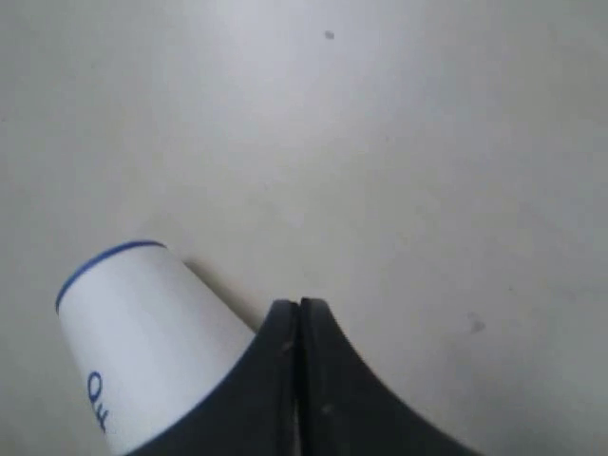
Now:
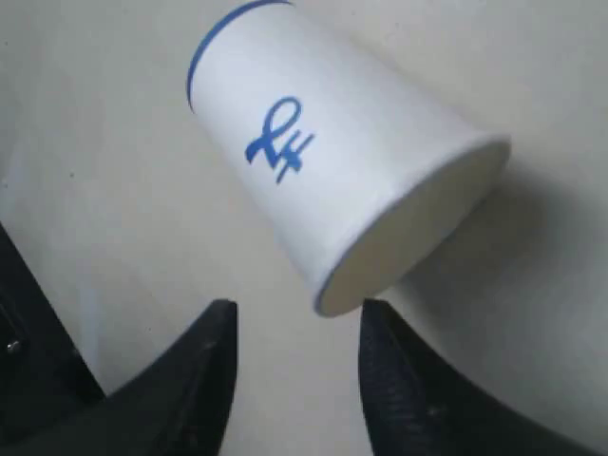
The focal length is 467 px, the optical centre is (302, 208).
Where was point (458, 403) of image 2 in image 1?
on the gripper
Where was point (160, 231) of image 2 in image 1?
[45, 389]
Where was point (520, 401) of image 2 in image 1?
out of view
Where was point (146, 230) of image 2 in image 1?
[32, 388]
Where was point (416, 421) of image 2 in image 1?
on the gripper
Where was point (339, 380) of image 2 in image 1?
out of view
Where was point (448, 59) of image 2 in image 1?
[293, 246]
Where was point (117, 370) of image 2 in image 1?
out of view
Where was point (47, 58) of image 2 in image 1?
out of view
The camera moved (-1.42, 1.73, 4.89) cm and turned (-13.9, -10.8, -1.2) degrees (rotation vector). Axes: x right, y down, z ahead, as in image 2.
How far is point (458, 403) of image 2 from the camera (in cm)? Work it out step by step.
In image 1: it moves with the camera, so can't triangulate
Estimated depth ≈ 7.4 cm
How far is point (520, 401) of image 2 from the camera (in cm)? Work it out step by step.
In image 1: out of view, so can't triangulate
Estimated depth ≈ 16.9 cm
